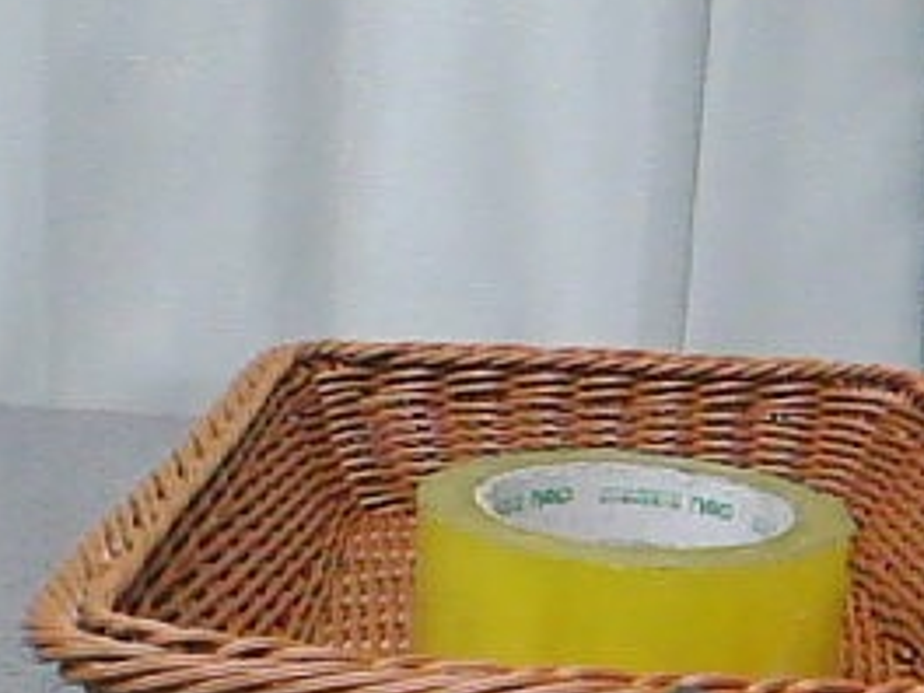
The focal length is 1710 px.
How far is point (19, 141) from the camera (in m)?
0.75
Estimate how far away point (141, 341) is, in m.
0.78
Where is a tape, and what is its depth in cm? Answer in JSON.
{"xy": [610, 561], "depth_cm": 38.5}
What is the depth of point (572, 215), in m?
0.77
